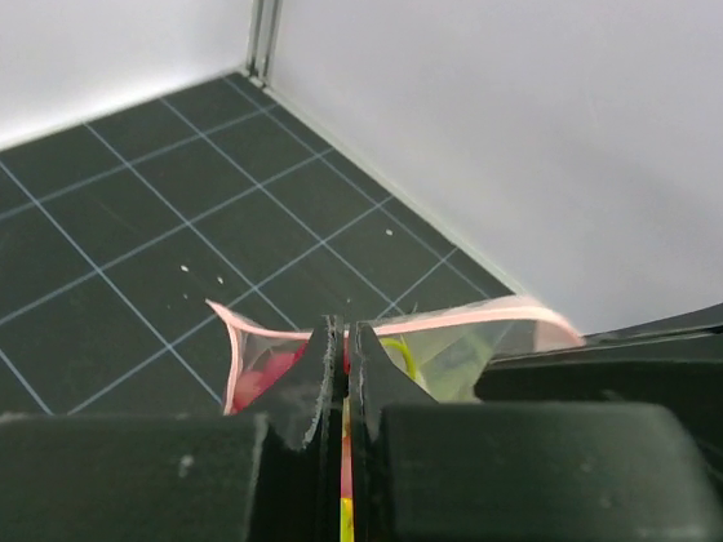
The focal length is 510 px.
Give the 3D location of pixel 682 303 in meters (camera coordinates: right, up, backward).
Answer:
(0.359, -0.037, -0.565)

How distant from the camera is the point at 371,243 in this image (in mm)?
603

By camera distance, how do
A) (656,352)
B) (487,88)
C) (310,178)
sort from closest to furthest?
1. (656,352)
2. (487,88)
3. (310,178)

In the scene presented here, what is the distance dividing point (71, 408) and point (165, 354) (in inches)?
3.31

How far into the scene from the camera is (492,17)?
54.1cm

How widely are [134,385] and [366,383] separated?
0.390 meters

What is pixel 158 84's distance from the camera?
2.157 feet

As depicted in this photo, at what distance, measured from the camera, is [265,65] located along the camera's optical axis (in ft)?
2.545

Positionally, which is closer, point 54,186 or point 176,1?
point 54,186

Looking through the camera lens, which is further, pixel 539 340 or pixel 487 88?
pixel 487 88

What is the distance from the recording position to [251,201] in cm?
59.0

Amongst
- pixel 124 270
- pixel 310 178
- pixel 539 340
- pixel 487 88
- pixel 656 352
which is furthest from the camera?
pixel 310 178

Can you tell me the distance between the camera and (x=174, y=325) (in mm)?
469

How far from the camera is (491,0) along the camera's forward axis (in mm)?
532

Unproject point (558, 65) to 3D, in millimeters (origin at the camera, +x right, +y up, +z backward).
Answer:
(204, 213, -523)

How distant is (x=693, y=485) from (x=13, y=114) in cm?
66.8

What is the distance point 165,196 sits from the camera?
0.559m

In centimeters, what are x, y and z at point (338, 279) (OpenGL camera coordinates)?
(-2.5, -0.9, -55.7)

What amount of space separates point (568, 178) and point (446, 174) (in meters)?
0.160

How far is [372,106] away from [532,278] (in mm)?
316

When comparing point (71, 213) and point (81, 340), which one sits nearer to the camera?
point (81, 340)

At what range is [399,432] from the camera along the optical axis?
0.128 feet

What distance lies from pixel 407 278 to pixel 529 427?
1.818 feet
